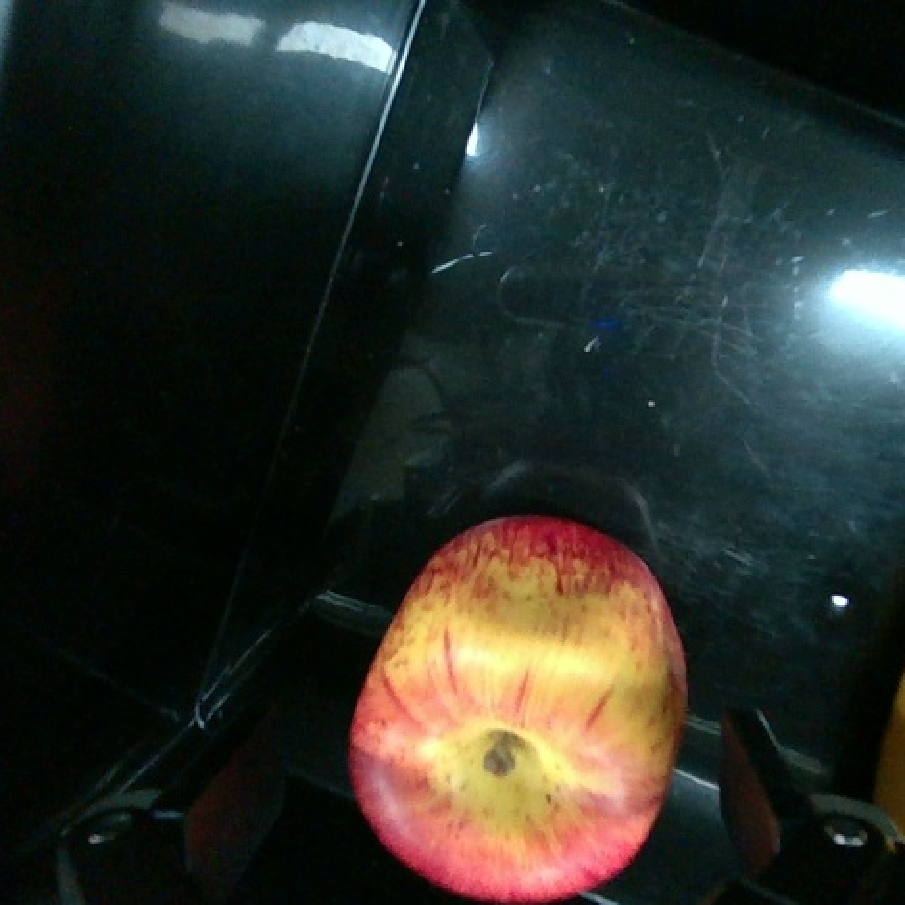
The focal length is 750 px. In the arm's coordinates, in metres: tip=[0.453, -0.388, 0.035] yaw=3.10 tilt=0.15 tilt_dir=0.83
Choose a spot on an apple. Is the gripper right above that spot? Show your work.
Apple: pixel (523, 709)
Going straight down, the gripper lands at: (501, 750)
Gap right in the picture ≈ 0.009 m
Gap up in the picture ≈ 0.026 m
Picture right, in the arm's axes = (cos(yaw), sin(yaw)) = (cos(3.10), sin(3.10)) = (-0.999, 0.042)
Picture up, in the arm's axes = (-sin(yaw), cos(yaw)) = (-0.042, -0.999)
Move = gap right · picture right + gap up · picture up = 0.009 · (-0.999, 0.042) + 0.026 · (-0.042, -0.999) = (-0.010, -0.026) m
Goal = tip + move = (0.453, -0.388) + (-0.010, -0.026) = (0.443, -0.414) m
Length of the move = √((-0.010)² + (-0.026)²) = 0.028 m
Lined up (within 0.02 m)? 0.028 ≥ 0.02, so no
